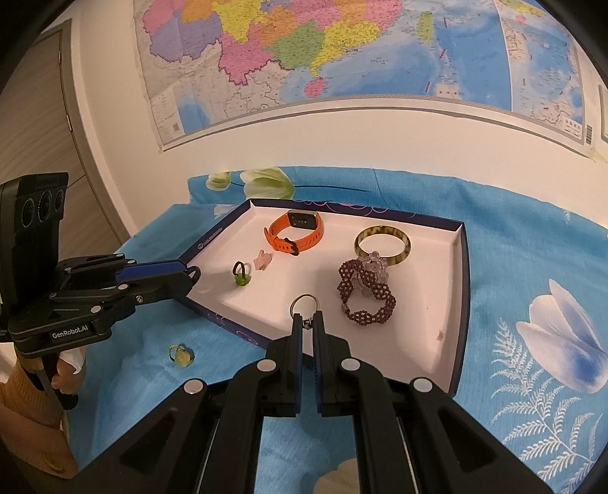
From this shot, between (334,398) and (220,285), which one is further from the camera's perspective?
(220,285)

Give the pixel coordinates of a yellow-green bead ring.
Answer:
[181, 355]

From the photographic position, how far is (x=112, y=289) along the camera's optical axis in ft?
0.36

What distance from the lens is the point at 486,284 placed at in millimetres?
176

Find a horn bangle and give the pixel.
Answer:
(383,243)

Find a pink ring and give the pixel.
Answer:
(263,259)

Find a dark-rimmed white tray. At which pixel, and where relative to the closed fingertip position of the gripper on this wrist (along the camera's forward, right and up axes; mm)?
[454,304], offset (40, 127, 1)

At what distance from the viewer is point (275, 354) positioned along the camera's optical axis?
0.290 ft

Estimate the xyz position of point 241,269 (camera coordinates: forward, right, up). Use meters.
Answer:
(0.262, -0.074, -0.008)

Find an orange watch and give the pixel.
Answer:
(298, 232)

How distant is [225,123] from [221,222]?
23.6 cm

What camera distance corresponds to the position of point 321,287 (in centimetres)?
22.1

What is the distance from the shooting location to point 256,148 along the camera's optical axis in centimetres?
39.3

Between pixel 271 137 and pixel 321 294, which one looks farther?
pixel 271 137

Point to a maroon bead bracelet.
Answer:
(367, 295)

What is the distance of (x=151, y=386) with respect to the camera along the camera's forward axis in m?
0.16

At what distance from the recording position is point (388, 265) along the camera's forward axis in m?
0.22

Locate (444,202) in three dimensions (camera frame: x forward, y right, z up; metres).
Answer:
(0.267, 0.187, 0.081)

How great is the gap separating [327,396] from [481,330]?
15.9 centimetres

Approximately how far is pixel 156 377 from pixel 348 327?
18.6cm

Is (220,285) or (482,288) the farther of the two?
(220,285)

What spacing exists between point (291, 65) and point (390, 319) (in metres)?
0.36

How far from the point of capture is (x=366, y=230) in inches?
10.24
